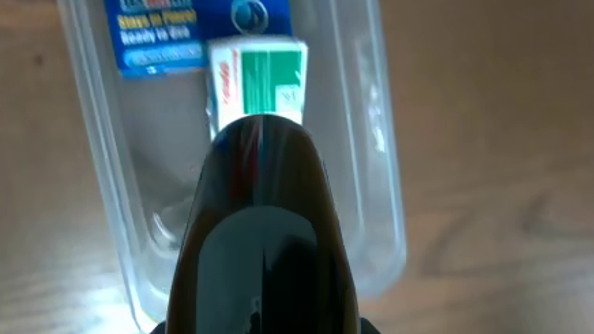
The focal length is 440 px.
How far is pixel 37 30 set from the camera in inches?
9.59

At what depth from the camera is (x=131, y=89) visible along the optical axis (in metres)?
0.262

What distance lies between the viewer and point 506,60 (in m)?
0.346

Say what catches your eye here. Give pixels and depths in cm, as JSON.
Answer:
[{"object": "blue printed carton", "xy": [188, 2], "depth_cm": 23.8}, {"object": "container", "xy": [141, 199], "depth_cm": 26.9}]

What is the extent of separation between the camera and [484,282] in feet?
1.173

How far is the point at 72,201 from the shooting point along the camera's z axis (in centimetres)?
25.6

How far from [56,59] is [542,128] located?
35.0 centimetres

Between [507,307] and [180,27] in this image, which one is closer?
[180,27]

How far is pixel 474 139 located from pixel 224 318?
31.4cm

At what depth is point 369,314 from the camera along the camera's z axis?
0.328m

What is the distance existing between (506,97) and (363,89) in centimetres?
11.7

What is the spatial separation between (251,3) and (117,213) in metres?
0.148

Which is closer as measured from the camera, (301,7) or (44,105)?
(44,105)

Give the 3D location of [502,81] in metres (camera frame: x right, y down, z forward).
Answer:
(0.151, -0.063, 0.346)

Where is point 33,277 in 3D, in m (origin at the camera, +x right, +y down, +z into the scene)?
(-0.161, 0.067, 0.251)

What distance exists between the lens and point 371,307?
0.327m

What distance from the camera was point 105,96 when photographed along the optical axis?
0.846 ft
